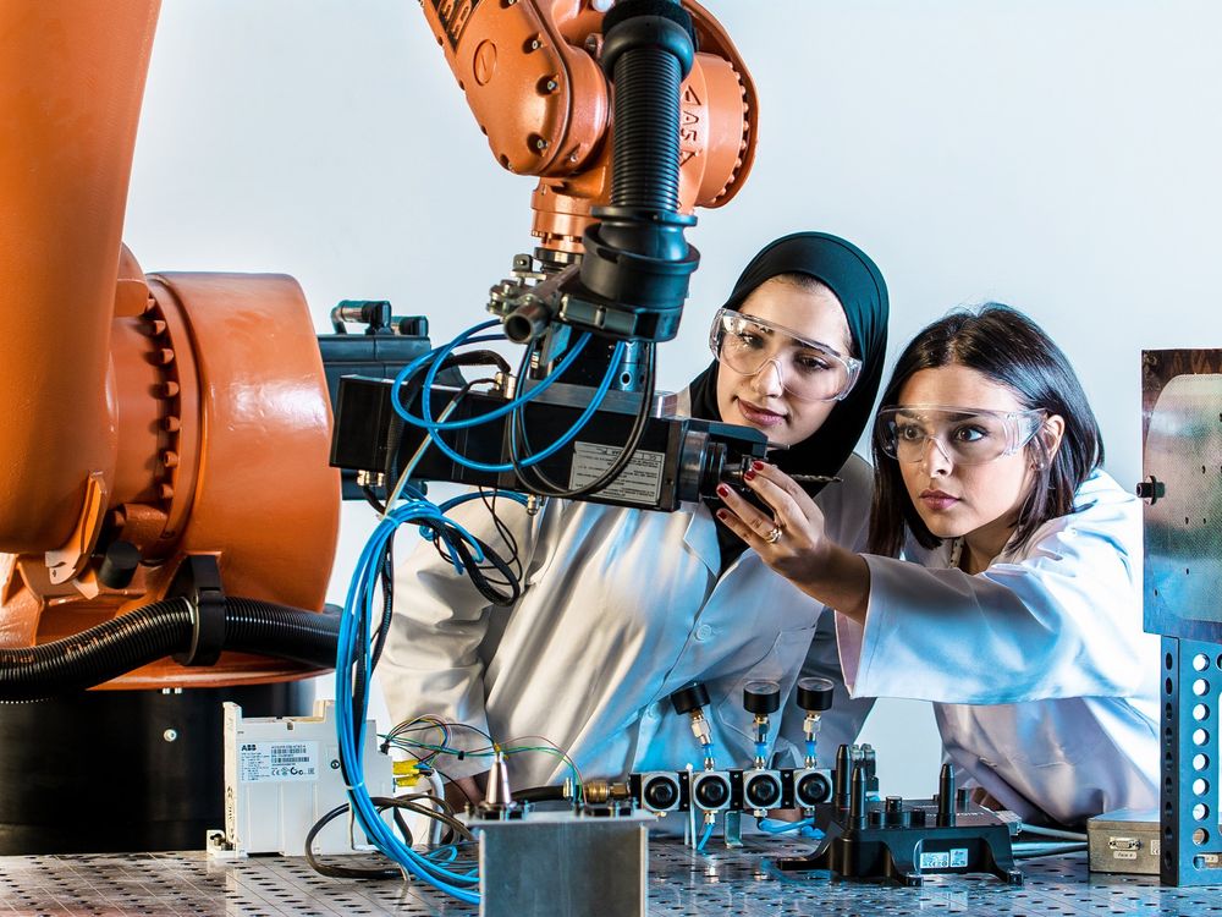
**The woman wearing black hijab at <658, 565>: how wide? I need it in m. Leave out the unit.**
0.47

**The black hijab at <865, 347> — how long is it? I need it in m. Leave out the unit.**
0.39

**Please check if the white electrical component's width goes beyond 0.087m. Answer yes or no.**
Yes

